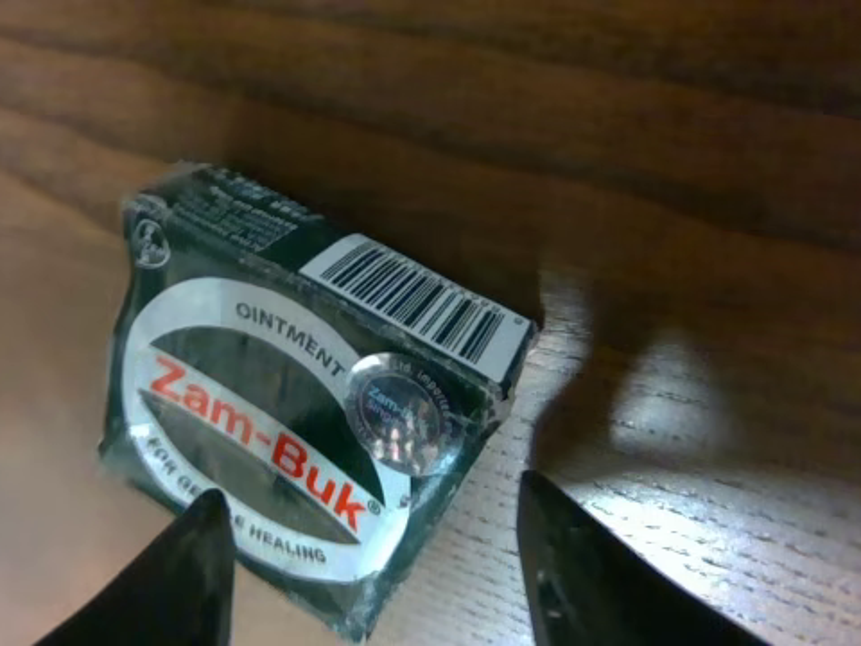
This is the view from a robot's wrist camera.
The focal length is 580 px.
Estimate how far the small dark green Zam-Buk pack sits to the left or right of the gripper tips. Report lengths in centimeters. Maybe 0.6 cm left.
Up or down in the image to point at the small dark green Zam-Buk pack? It's up.
Depth of the small dark green Zam-Buk pack from the viewer? Report lengths in centimeters. It's about 8.3 cm away.
